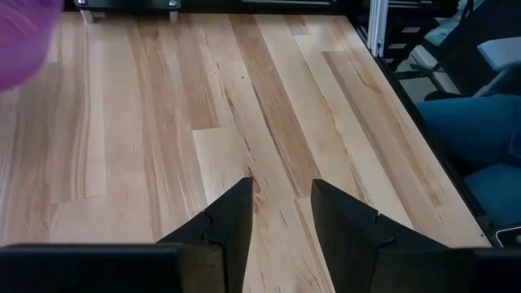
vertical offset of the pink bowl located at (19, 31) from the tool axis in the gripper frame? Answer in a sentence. Move 2.6 inches up.
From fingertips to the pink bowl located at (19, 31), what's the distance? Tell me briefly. 6.2 inches in a straight line.
